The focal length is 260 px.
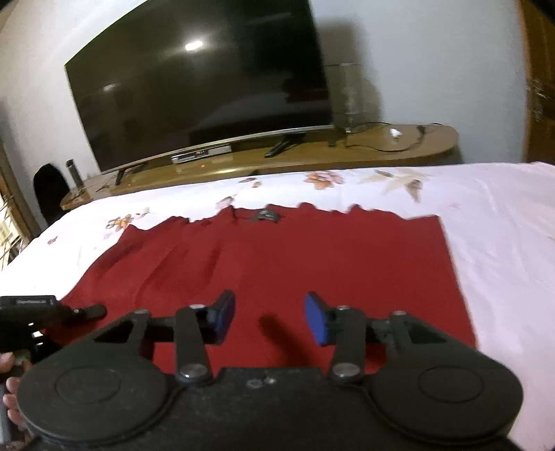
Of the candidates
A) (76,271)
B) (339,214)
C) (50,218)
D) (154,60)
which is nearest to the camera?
(339,214)

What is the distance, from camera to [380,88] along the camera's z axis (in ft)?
2.838

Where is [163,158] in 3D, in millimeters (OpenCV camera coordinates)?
(-481, -348, 1039)

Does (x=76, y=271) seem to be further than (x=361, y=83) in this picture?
No

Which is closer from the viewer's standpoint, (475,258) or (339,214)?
(475,258)

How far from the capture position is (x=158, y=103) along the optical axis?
85.6 centimetres

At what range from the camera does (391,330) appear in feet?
0.258

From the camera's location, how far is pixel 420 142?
0.724 meters

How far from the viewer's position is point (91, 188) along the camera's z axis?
118.6 centimetres

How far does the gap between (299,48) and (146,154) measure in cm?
78.0

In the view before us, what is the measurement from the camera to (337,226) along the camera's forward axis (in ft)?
0.957

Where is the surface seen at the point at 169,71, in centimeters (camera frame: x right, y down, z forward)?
(-38.4, -62.0, 76.8)

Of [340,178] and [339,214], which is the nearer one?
[339,214]

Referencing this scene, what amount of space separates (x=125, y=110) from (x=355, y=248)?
1119mm

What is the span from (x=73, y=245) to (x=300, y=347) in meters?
0.510

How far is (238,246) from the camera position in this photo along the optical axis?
30.6 cm

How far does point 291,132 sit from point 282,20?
0.401 metres

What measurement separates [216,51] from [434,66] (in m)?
0.861

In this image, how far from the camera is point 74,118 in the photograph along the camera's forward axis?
1240mm

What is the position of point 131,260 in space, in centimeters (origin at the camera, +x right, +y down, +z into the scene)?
(-19.3, 3.2, 31.5)

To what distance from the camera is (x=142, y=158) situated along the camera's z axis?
3.397 ft

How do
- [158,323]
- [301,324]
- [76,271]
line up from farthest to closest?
[76,271] > [301,324] > [158,323]

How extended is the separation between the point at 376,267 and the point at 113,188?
1.185m
